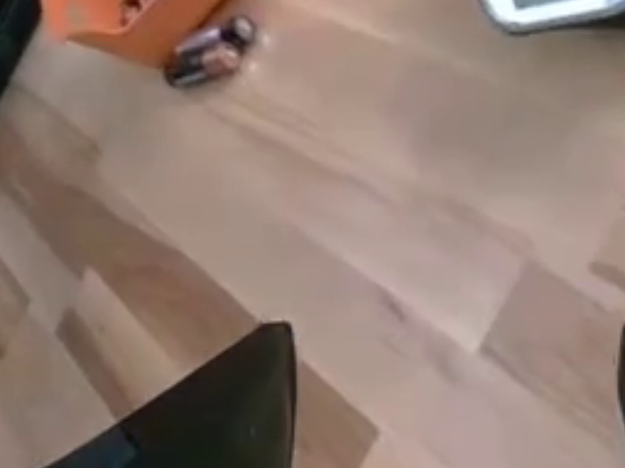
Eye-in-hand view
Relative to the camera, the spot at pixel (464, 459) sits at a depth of 27.0 cm.
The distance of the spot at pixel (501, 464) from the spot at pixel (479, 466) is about 0.9 cm.
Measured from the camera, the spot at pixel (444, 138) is 31.5 cm away.
